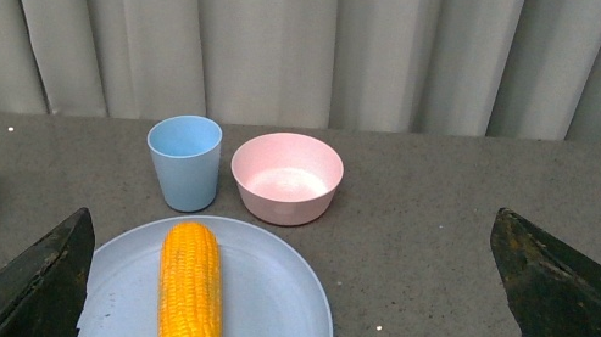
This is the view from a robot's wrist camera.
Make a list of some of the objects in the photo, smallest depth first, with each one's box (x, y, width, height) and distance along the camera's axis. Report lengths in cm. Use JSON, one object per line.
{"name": "blue cup", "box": [148, 116, 74, 96], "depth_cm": 54.9}
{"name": "pink bowl", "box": [232, 133, 112, 92], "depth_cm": 57.2}

